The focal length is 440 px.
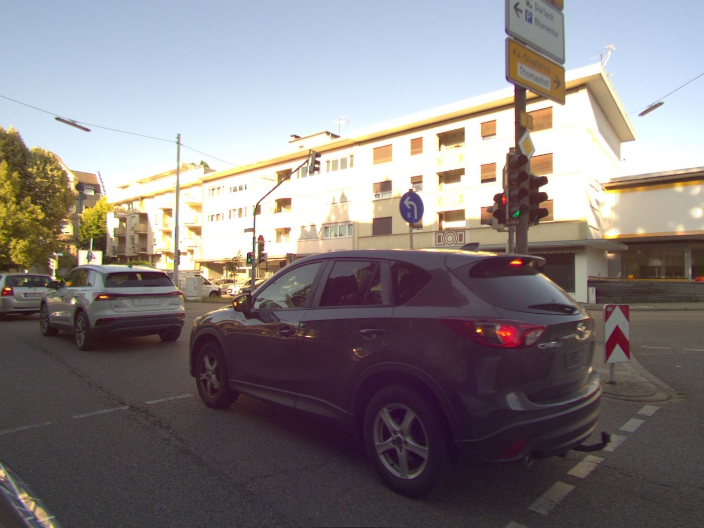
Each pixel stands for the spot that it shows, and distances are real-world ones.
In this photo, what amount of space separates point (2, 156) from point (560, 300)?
55.2m

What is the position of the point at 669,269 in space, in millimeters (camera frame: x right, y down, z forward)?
(23112, 347, 31591)

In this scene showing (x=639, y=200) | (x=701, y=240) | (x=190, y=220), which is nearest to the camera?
(x=701, y=240)

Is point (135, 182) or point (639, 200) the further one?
point (135, 182)

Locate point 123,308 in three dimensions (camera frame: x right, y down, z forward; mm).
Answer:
(-4150, 785, 8054)

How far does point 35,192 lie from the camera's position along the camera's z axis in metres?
46.0

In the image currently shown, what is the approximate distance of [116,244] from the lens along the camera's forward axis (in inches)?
2541

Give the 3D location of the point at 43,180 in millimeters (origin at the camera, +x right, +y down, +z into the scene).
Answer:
(-32457, -8579, 46705)

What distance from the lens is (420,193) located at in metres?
34.8

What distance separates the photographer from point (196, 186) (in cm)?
5135

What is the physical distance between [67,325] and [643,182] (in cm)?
2959

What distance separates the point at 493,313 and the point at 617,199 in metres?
29.9

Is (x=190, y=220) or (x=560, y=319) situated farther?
(x=190, y=220)

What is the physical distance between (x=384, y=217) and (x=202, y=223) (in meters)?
25.4

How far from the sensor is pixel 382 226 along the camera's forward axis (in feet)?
111

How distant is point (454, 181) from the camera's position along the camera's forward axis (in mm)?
31706

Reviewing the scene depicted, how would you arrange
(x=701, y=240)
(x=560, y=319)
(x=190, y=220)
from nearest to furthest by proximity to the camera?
(x=560, y=319) < (x=701, y=240) < (x=190, y=220)

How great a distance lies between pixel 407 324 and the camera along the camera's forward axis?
4.93 metres

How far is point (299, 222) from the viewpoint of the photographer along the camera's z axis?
40.0 metres

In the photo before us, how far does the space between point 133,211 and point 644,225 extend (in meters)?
61.7

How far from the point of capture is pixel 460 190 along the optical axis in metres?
31.3

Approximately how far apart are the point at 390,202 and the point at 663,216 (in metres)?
17.7
